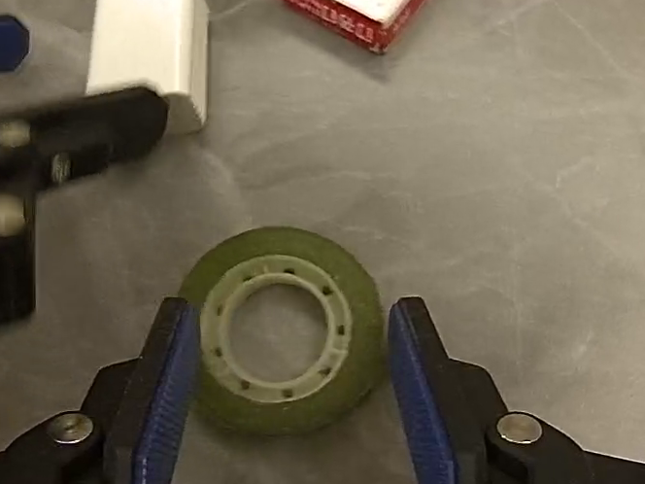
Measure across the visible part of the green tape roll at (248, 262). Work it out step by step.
Actual size ≈ 4.8 cm
Opposite edges: (268, 227), (301, 432)
Size in the image = √((301 − 268)² + (432 − 227)²) = 208 px
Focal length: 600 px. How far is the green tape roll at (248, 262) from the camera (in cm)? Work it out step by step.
Distance from the camera = focal length × actual size / size in the image = 600 × 4.8 / 208 = 13.8 cm
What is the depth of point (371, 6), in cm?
15.7
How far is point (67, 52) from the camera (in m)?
0.186
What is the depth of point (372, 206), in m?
0.148
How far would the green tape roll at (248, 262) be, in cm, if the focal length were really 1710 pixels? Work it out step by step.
Distance from the camera = focal length × actual size / size in the image = 1710 × 4.8 / 208 = 39.5 cm
